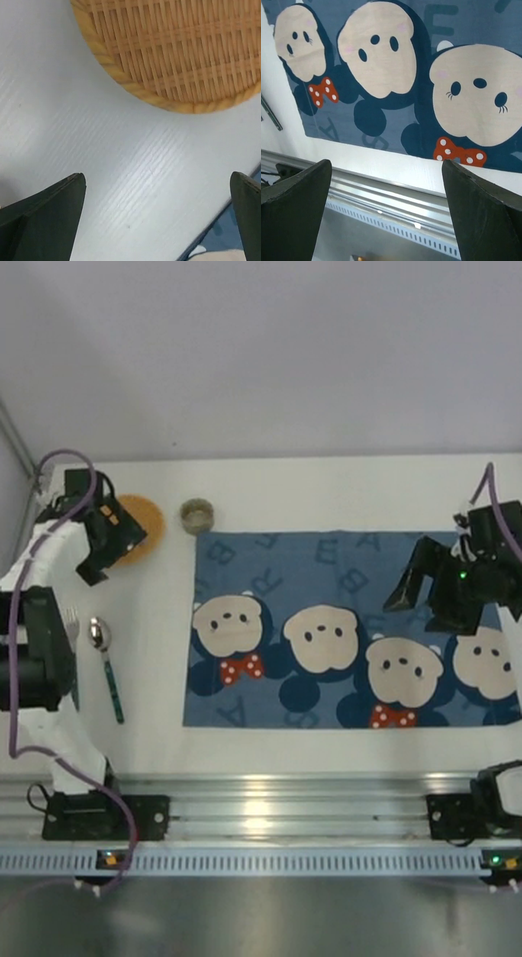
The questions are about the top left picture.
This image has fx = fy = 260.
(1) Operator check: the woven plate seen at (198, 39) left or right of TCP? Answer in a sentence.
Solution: For alignment with the woven plate seen at (198, 39), the direction of travel is right.
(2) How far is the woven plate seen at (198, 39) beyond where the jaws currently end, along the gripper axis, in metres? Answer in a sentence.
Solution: The forward offset of the woven plate seen at (198, 39) from the gripper's fingertips along the tool axis is 0.097m.
